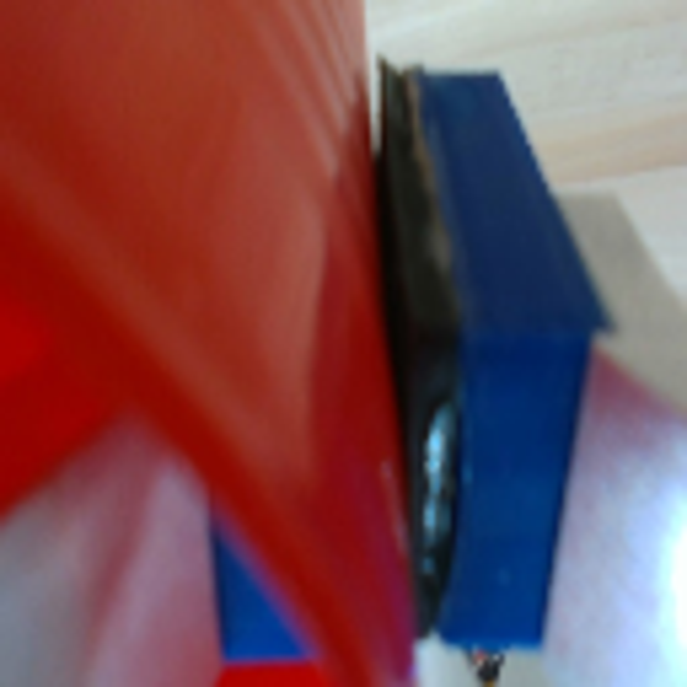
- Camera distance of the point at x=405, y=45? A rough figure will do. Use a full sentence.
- The range from the camera to the point at x=405, y=45 is 14 inches.
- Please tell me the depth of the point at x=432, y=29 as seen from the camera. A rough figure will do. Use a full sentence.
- The scene depth at the point at x=432, y=29 is 14 inches.
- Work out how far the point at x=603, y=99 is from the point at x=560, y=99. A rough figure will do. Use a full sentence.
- The straight-line distance between the point at x=603, y=99 and the point at x=560, y=99 is 1 inch.
